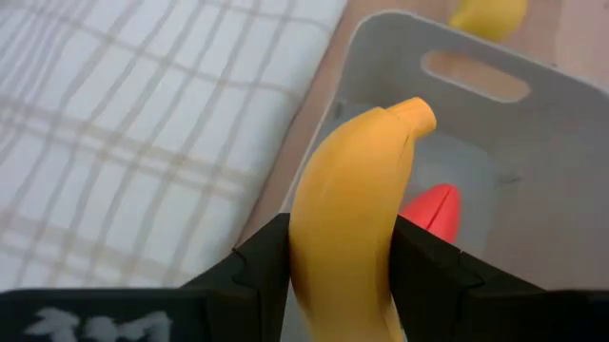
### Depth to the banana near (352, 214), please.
3.4 inches

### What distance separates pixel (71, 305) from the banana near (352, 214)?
2.6 inches

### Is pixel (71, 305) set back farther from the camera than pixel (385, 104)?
no

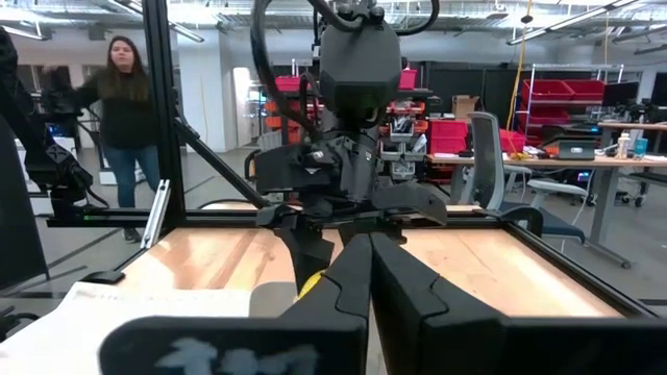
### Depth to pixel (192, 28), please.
184.9 inches

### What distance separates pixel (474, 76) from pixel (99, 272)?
165.1 inches

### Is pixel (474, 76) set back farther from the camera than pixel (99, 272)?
yes

